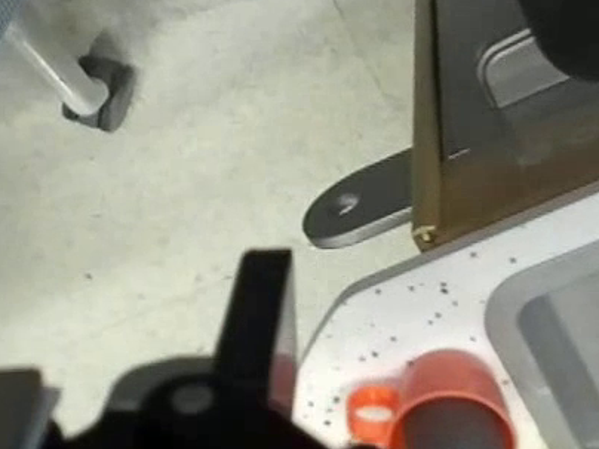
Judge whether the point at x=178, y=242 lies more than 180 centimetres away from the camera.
no
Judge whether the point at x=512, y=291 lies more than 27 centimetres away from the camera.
yes
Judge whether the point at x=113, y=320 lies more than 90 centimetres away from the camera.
yes
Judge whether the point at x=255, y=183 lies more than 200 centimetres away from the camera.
no
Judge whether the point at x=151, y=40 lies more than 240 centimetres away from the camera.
no
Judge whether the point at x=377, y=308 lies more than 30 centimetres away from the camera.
yes
